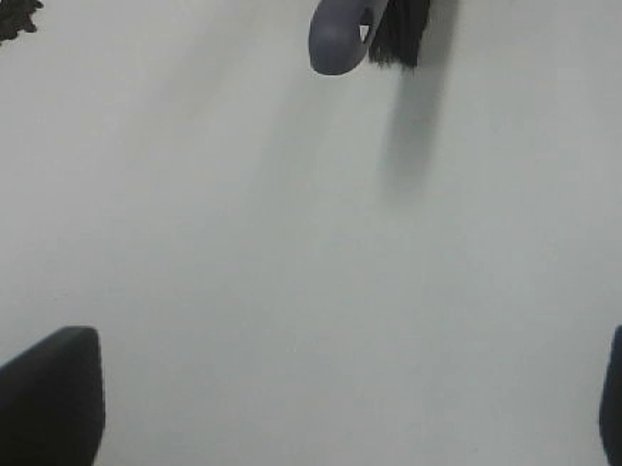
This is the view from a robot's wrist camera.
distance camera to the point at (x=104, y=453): 0.352 metres.
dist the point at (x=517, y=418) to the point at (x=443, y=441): 0.038 metres.
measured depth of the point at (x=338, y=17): 0.330 metres.
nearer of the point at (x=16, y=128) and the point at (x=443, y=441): The point at (x=443, y=441).
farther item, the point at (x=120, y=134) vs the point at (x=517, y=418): The point at (x=120, y=134).
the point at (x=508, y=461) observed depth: 0.333 metres.
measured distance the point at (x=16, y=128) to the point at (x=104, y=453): 0.239 metres.
